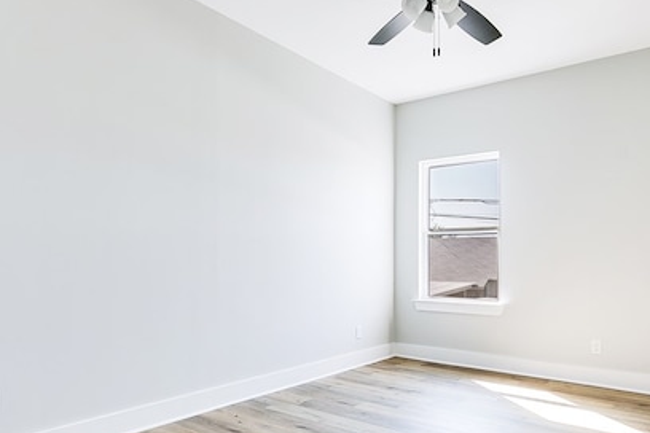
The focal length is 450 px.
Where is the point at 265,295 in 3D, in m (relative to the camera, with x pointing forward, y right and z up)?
(3.53, -0.44, -0.62)

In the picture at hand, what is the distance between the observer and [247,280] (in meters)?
3.43

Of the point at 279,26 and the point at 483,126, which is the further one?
the point at 483,126

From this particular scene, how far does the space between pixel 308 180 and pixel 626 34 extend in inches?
105

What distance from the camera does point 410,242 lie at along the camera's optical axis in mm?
4756

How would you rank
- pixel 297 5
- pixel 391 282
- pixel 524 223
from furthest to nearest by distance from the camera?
pixel 391 282 > pixel 524 223 > pixel 297 5

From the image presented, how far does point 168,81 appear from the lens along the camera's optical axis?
3103 mm

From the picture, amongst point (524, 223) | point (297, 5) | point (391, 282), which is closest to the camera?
point (297, 5)

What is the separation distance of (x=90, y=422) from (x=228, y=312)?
1031mm

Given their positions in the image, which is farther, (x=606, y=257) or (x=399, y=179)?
(x=399, y=179)

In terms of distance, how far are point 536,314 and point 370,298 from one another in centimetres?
159

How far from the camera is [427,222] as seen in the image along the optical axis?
4771 millimetres

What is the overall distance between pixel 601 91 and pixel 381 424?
123 inches

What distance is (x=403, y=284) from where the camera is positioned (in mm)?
4742

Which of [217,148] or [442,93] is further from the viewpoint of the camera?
[442,93]

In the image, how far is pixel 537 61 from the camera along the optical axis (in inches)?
145

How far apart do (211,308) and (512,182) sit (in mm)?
2783

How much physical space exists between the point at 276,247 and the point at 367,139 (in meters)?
1.62

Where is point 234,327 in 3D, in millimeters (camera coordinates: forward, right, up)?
(3312, -629, -808)

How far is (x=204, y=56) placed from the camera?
3.30 meters

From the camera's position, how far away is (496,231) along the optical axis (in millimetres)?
4182

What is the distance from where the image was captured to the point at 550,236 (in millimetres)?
3727

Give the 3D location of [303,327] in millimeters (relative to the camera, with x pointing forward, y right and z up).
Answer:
(3796, -164, -941)
